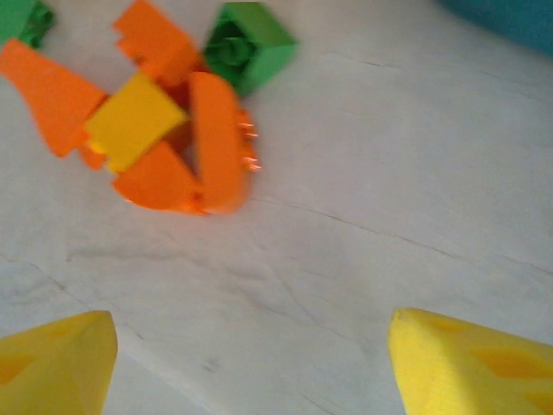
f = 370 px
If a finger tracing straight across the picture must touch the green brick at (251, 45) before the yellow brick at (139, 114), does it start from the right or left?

Right

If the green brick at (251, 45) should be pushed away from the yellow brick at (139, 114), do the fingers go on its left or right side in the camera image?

Left

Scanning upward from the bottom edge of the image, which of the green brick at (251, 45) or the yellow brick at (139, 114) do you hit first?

The yellow brick

